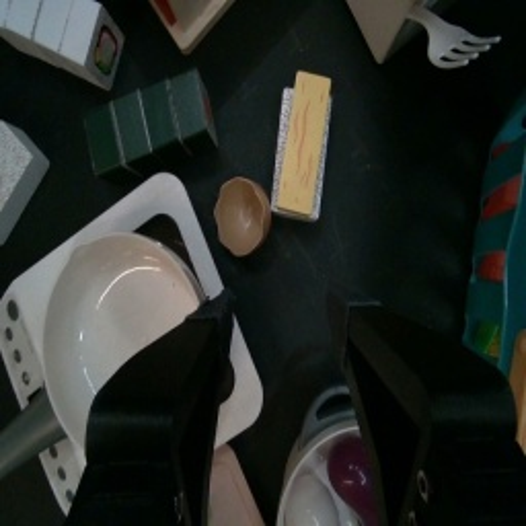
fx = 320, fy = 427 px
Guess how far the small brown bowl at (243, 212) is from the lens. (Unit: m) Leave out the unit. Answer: 0.246
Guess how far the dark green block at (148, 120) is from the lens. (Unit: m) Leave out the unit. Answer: 0.233
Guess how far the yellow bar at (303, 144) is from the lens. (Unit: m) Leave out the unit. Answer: 0.232
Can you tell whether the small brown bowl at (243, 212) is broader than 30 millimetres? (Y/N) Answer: Y
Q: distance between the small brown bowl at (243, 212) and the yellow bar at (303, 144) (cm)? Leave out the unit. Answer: 5.8
